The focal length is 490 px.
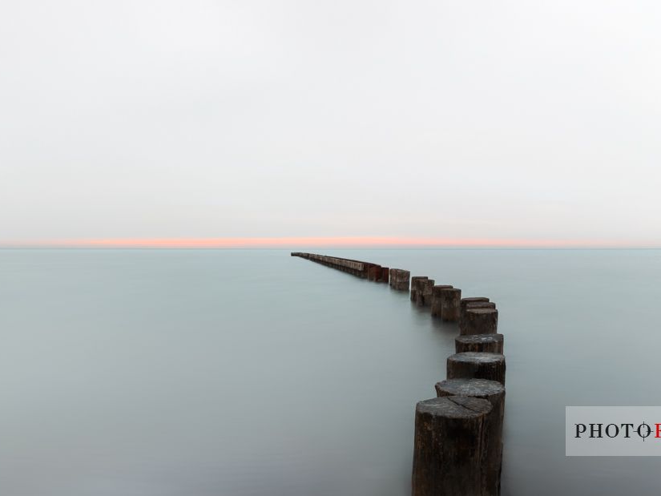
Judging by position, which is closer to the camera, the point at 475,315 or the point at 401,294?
the point at 475,315

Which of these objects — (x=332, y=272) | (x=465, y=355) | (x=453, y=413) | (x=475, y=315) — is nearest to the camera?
(x=453, y=413)

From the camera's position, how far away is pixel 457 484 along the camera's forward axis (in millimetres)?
2472

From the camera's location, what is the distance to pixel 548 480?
11.6ft

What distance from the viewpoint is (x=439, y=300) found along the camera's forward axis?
10252 mm

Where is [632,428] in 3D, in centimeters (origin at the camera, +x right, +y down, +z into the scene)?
(281, 168, 461)

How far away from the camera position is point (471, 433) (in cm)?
243

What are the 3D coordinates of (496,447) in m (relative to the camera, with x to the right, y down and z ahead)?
(1.02, 1.23, 3.02)

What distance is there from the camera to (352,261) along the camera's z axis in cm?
3085

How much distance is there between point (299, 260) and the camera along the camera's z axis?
6060cm

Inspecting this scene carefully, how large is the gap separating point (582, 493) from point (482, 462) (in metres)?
1.43

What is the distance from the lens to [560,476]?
11.8 feet

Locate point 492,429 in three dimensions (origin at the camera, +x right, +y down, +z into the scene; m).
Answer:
(0.96, 1.08, 2.90)

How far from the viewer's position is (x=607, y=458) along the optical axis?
12.5ft

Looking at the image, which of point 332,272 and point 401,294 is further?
point 332,272

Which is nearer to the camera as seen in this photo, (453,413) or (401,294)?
(453,413)

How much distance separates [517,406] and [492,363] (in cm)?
188

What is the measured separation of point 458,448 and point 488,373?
3.88 feet

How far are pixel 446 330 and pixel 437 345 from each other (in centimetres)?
121

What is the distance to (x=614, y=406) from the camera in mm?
5383

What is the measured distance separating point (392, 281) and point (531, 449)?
48.0 ft

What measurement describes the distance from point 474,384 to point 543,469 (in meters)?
1.20

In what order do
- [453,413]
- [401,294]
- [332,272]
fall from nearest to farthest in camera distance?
[453,413] < [401,294] < [332,272]
